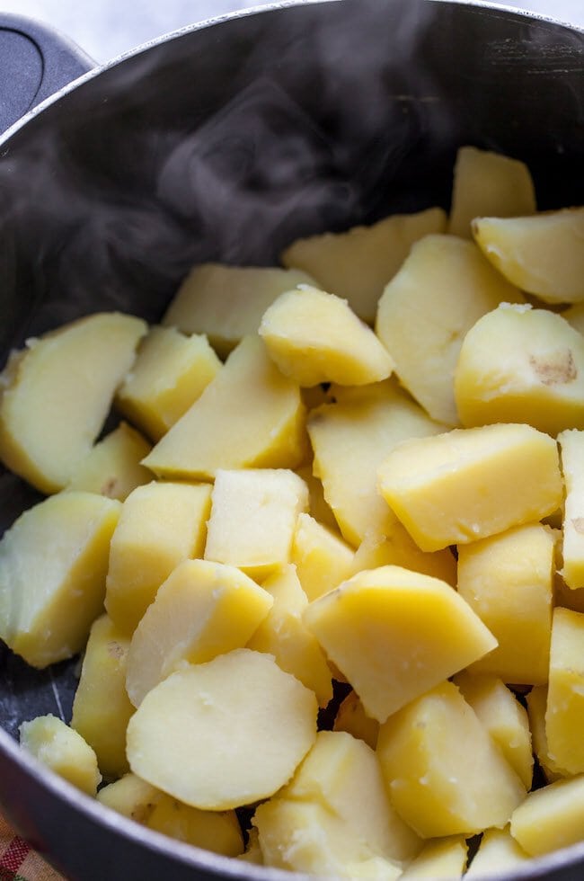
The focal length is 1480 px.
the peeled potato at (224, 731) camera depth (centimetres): 33
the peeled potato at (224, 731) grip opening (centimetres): 4
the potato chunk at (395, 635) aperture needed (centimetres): 4
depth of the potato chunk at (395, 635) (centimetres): 33
